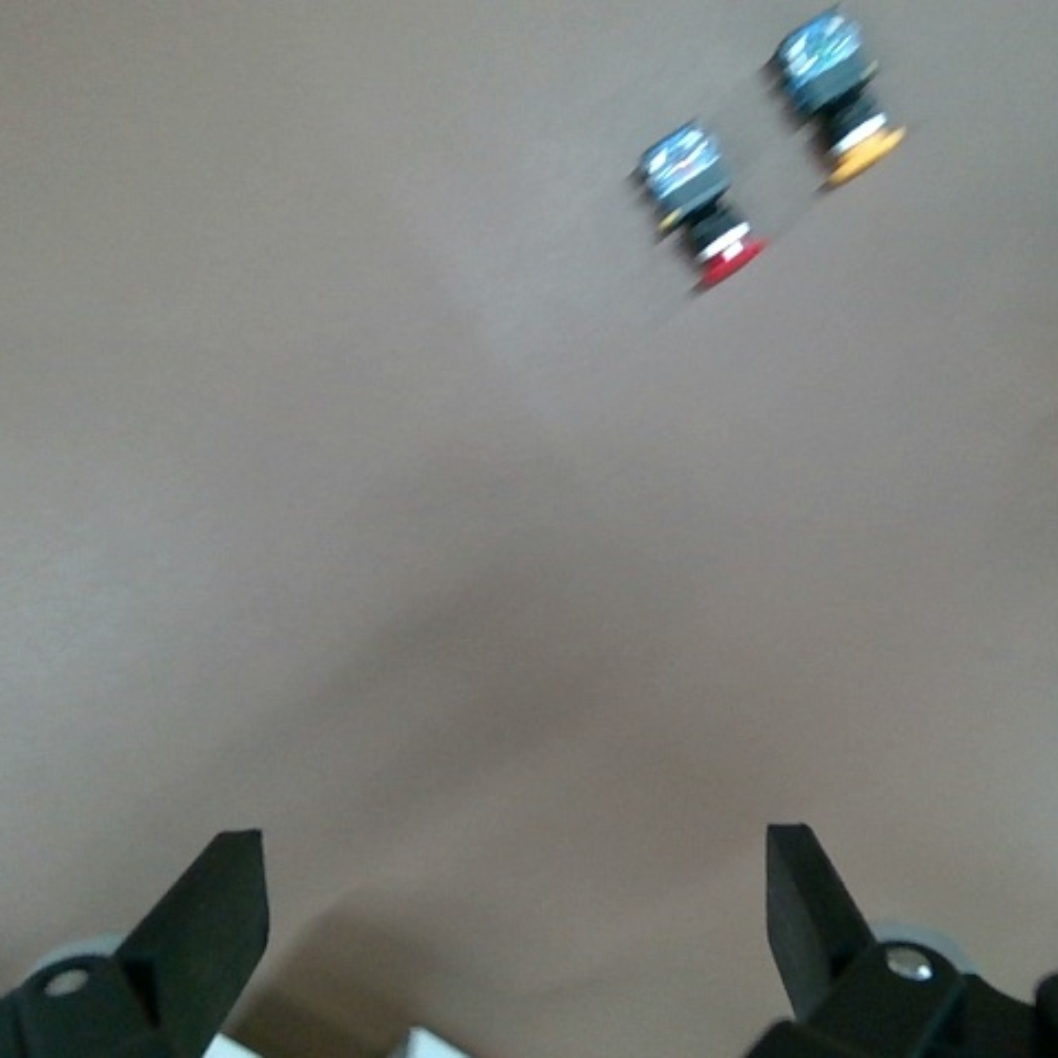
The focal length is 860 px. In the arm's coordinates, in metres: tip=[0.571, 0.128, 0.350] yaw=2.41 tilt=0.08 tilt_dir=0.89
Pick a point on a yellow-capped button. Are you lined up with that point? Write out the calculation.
Yellow-capped button: at (845, 93)
Where the gripper would land: (545, 517)
Offset right in the image ≈ 0.163 m
Offset up in the image ≈ 0.231 m
Image right, in the arm's axes = (cos(yaw), sin(yaw)) = (cos(2.41), sin(2.41)) = (-0.744, 0.668)
Image up, in the arm's axes = (-sin(yaw), cos(yaw)) = (-0.668, -0.744)
Move = offset right × image right + offset up × image up = 0.163 × (-0.744, 0.668) + 0.231 × (-0.668, -0.744) = (-0.276, -0.063) m
Goal = tip + move = (0.571, 0.128) + (-0.276, -0.063) = (0.295, 0.065) m
Length of the move = √((-0.276)² + (-0.063)²) = 0.283 m
Lined up (within 0.02 m)? 0.283 ≥ 0.02, so no
